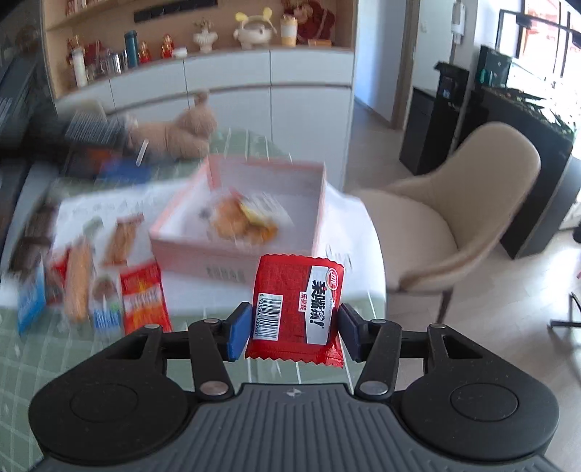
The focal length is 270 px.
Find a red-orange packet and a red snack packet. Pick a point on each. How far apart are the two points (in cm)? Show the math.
Red-orange packet: at (145, 298), depth: about 29.4 cm
Red snack packet: at (295, 309), depth: about 12.7 cm
Offset across the image: about 18.6 cm
Depth offset = 29.4 - 12.7 = 16.7 cm
Total distance = sqrt(offset across the image^2 + depth offset^2) = sqrt(18.6^2 + 16.7^2) = 25.0 cm
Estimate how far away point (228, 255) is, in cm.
29.0
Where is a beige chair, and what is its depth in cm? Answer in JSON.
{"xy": [453, 218], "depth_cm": 88.3}
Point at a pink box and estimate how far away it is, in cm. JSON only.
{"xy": [232, 251], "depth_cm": 28.4}
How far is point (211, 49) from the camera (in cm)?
115.2
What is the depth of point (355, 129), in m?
2.739
